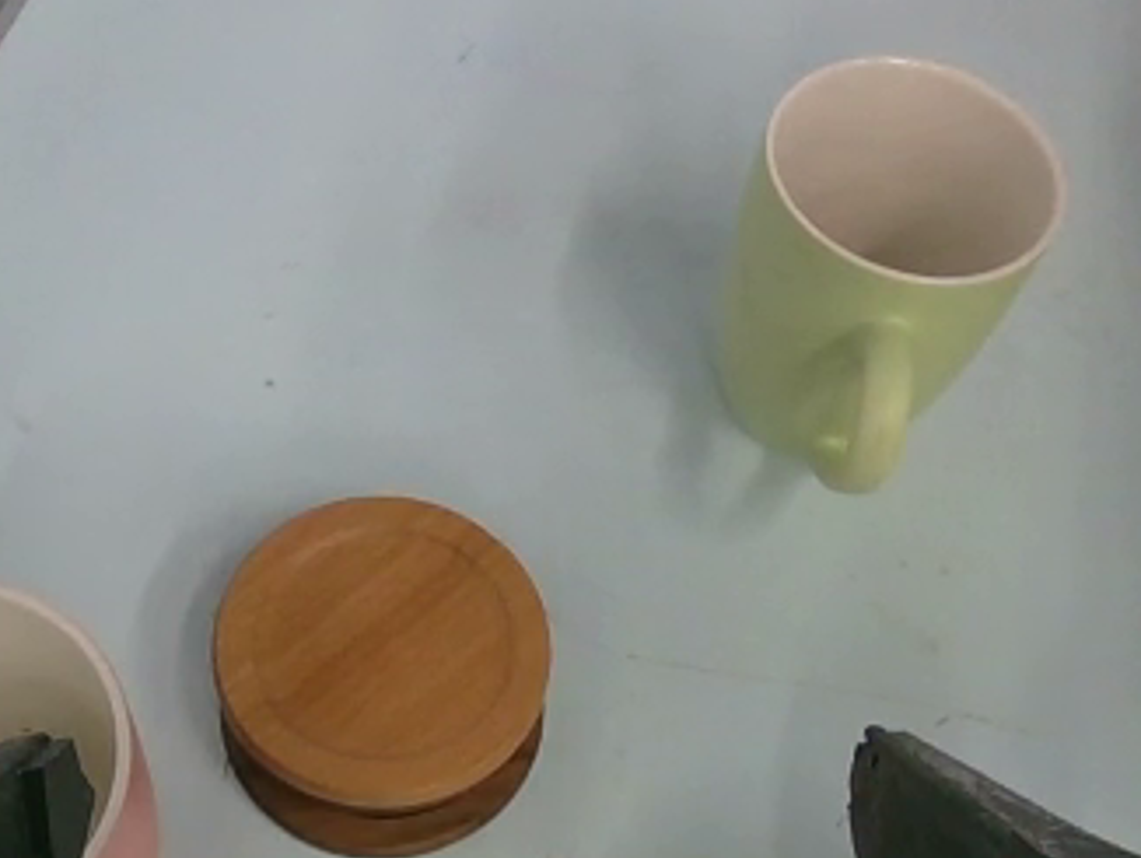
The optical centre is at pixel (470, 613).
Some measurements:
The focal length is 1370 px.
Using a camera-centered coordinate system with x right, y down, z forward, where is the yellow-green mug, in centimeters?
[12.8, -12.2, 40.0]
